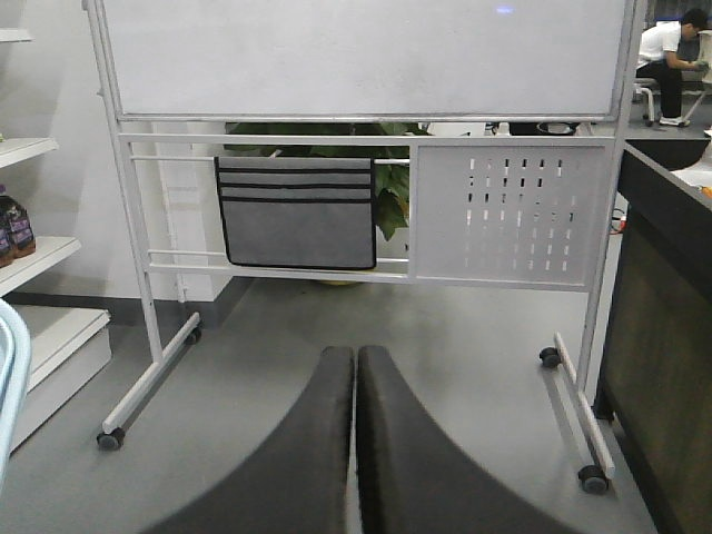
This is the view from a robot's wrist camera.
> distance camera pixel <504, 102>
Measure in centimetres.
122.4 centimetres.
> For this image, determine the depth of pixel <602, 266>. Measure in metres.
It's about 1.304 metres away.
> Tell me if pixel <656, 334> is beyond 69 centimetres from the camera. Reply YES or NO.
YES.
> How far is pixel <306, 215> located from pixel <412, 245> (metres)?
roughly 0.276 metres
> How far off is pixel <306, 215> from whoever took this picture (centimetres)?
Its depth is about 138.0 centimetres.
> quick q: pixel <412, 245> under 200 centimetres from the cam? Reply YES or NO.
YES.
